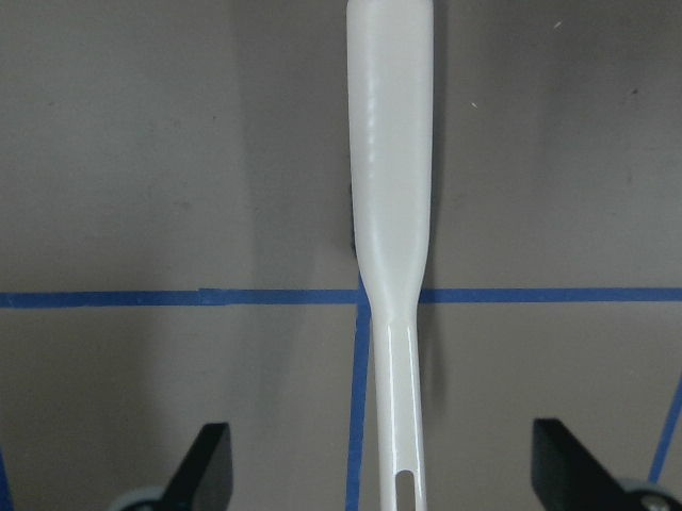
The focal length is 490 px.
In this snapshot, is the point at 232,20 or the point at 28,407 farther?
the point at 28,407

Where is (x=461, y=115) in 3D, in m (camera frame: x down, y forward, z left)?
(-0.079, 0.284, -0.066)

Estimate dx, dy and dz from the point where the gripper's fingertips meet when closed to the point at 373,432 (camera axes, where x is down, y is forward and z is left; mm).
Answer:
(67, 186, -8)

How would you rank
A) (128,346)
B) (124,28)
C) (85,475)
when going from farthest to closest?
(85,475) > (128,346) > (124,28)

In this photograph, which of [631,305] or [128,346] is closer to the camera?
[128,346]

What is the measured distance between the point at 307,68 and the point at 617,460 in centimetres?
36.5

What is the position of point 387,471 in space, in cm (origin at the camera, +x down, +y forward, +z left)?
(11.7, 26.3, -2.1)

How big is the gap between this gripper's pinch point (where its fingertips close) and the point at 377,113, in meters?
0.14

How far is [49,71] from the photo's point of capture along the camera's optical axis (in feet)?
0.83

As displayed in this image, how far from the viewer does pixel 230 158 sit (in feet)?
0.91

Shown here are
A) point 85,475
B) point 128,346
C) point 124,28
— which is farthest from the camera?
point 85,475

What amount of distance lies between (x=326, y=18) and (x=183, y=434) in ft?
0.90

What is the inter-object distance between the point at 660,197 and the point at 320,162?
21.8 cm

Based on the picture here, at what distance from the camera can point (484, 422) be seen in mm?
353

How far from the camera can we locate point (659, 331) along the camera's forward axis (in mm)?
346

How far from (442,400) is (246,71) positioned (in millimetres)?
247

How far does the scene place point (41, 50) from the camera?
0.821ft

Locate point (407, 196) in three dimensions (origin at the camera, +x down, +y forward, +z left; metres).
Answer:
(-0.027, 0.238, -0.029)

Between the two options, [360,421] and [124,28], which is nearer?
[124,28]

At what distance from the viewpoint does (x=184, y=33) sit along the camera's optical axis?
25.5cm

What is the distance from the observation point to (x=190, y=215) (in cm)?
28.5

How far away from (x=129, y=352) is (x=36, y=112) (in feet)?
0.49

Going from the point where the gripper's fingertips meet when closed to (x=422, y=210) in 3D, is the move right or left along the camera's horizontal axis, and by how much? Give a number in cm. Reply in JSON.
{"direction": "right", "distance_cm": 2.6}

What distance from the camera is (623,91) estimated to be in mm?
289

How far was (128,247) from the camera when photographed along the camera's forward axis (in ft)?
0.94

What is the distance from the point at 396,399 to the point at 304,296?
0.09 metres

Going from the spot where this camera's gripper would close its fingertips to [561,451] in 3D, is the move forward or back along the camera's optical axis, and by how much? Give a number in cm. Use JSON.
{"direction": "back", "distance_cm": 3.3}
